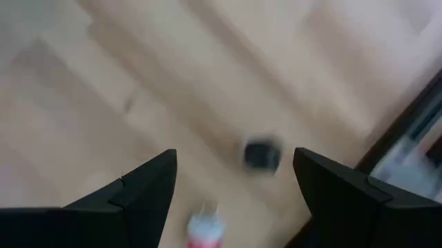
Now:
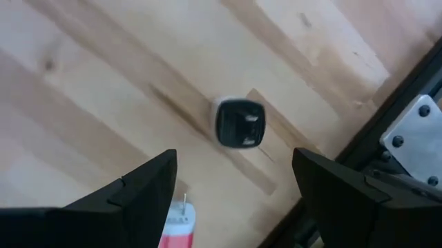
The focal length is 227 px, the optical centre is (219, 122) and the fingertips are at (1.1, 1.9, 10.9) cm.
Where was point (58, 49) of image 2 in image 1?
[135, 97]
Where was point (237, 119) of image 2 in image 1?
[260, 153]
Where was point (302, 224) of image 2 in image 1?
[309, 243]
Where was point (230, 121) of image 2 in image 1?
[254, 154]
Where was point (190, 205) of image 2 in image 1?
[218, 219]
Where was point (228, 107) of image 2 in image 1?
[254, 145]
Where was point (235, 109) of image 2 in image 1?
[259, 147]
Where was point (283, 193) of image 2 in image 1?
[293, 215]
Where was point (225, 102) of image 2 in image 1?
[251, 142]
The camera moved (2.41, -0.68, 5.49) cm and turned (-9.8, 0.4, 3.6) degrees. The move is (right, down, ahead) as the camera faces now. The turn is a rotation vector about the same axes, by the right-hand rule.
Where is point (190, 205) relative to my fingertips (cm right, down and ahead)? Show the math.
Match in image 1: (218, 219)
Lens distortion: small
Without the rotation = (218, 219) rotated by (9.8, -0.4, -3.6) degrees = (221, 176)
Disparity in x = 221 - 190 = 31 px
Pixels from centre = 221 - 219 = 2 px
Depth = (focal length * move right - pixels from centre * move ahead) / disparity = (227 * 2.41 - 2 * 5.49) / 31 = (547.07 - 10.98) / 31 = 536.09 / 31 = 17.3 cm
Right of the camera = (x - centre x) * depth / focal length = (190 - 219) * 17.3 / 227 = -2.2 cm
Down from the camera = (y - centre y) * depth / focal length = (205 - 122) * 17.3 / 227 = 6.3 cm
Offset = (right, down, depth) - fingertips = (-2.2, 6.3, 17.3) - (1.1, 1.9, 10.9) = (-3.3, 4.4, 6.4) cm
Would closing now pinch that exact spot? no
